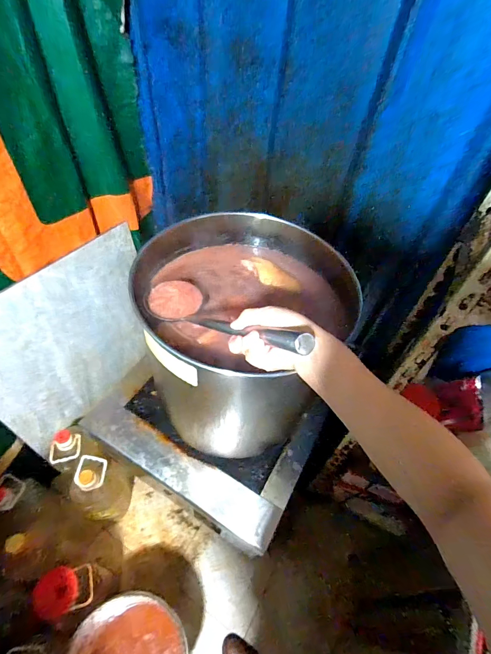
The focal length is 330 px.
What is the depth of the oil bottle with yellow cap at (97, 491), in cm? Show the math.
Opposite edges: (101, 457), (101, 520)
Physical size ≈ 21.3 cm
Size in pixels = 520 − 457 = 63 px
Depth = focal length × physical size / size in pixels = 330 × 21.3 / 63 = 111.6 cm
